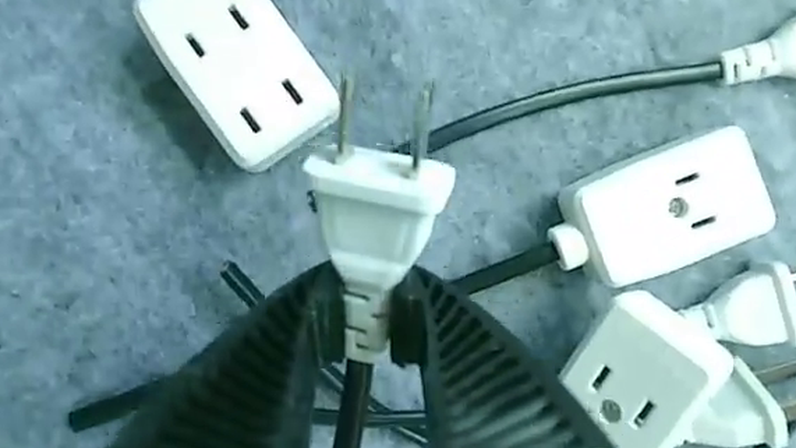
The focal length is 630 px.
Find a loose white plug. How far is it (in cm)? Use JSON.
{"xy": [760, 307], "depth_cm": 17.6}
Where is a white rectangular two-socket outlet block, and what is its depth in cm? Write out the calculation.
Pixel: (232, 56)
Opposite edges: (180, 88), (280, 14)
Apparent size = sqrt((280 - 180)^2 + (88 - 14)^2) = 124 px
True size: about 3.0 cm
Distance from the camera = focal length * true size / apparent size = 630 * 3.0 / 124 = 15.2 cm
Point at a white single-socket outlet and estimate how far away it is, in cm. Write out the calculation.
Pixel: (664, 203)
Opposite edges: (586, 240), (760, 173)
Apparent size = sqrt((760 - 586)^2 + (240 - 173)^2) = 186 px
True size: about 5.0 cm
Distance from the camera = focal length * true size / apparent size = 630 * 5.0 / 186 = 16.9 cm
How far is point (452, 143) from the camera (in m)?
0.177
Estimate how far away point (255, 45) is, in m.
0.154
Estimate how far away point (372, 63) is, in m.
0.175
